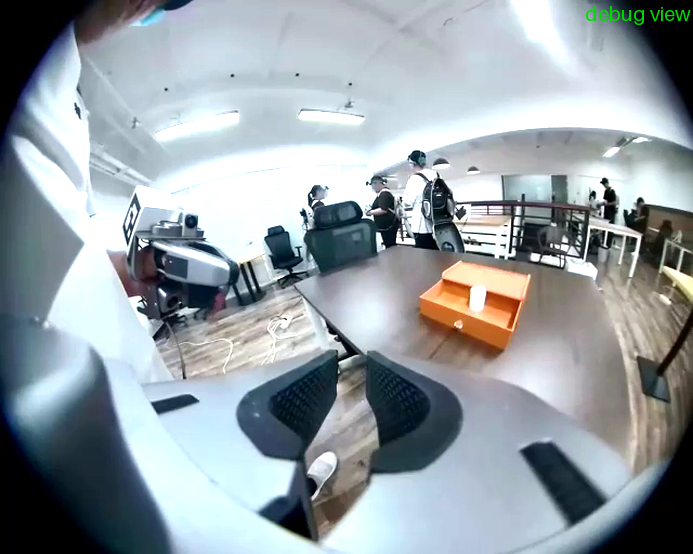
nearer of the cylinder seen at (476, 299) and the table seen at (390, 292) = cylinder
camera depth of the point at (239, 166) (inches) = 99
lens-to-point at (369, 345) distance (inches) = 15
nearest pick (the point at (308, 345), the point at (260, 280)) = point at (308, 345)
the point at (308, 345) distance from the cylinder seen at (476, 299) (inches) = 58
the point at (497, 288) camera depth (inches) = 14
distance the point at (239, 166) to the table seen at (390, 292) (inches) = 146
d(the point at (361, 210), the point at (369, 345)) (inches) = 40
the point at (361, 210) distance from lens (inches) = 46
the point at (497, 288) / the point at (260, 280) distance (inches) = 140
